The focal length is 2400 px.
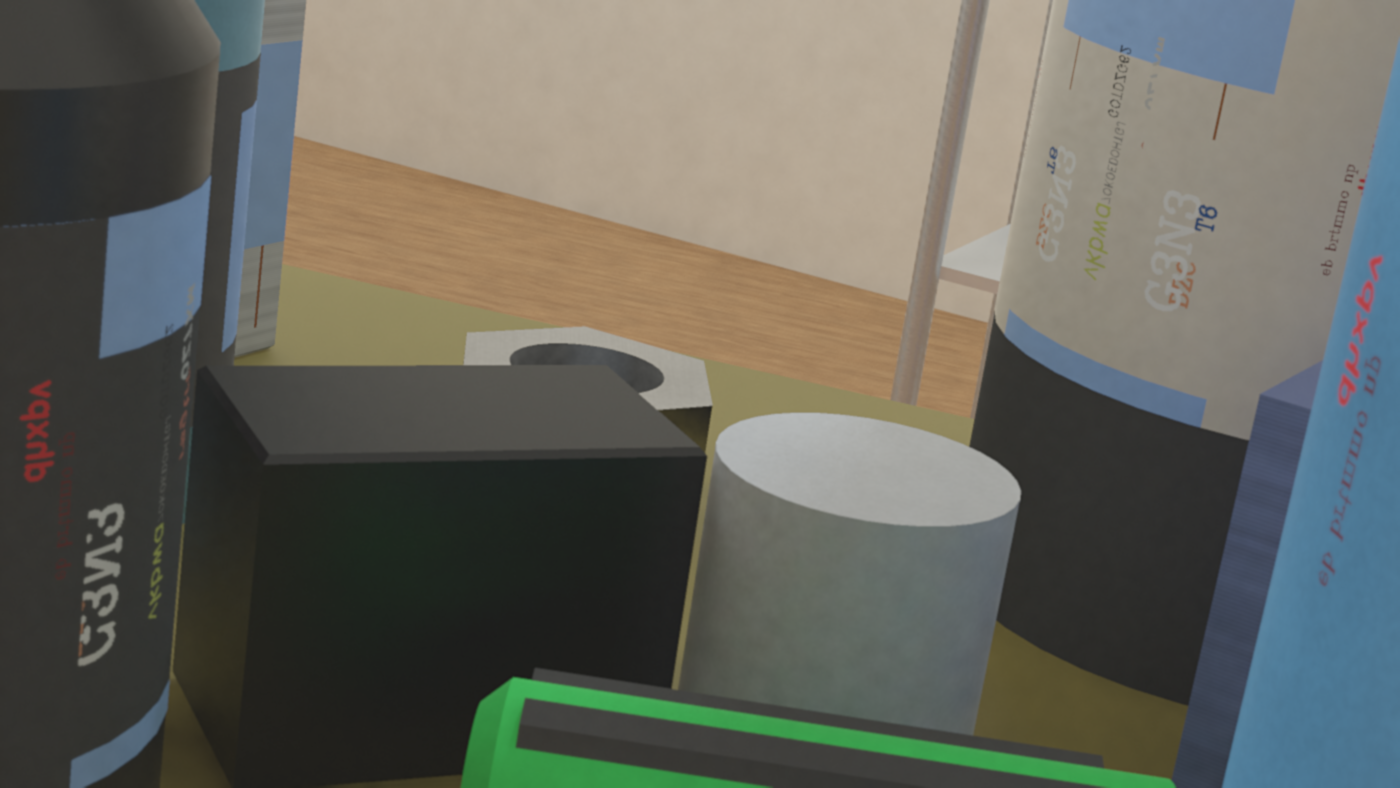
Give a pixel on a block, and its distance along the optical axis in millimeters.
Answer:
[418, 556], 274 millimeters

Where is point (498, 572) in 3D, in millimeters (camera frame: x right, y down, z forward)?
(-23, 21, 279)

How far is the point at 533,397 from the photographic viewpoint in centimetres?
29.4

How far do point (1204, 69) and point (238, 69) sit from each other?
131mm

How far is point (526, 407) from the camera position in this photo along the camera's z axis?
290mm

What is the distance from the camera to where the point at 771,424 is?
0.297m

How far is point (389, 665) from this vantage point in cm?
27.7

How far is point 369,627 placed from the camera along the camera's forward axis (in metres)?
0.274

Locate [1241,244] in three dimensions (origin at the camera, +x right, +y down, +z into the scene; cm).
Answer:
(7.2, -2.0, 31.9)

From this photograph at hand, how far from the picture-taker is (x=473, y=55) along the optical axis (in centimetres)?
413.7

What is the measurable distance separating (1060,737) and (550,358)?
111 millimetres

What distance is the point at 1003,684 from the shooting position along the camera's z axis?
13.20 inches

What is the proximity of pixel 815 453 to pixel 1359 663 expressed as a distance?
0.390 ft

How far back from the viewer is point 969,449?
0.299 meters

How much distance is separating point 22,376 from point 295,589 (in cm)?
5.7

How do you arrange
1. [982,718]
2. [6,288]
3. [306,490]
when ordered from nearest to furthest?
[6,288] → [306,490] → [982,718]

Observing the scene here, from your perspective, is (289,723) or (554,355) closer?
(289,723)

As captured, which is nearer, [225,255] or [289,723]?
[289,723]
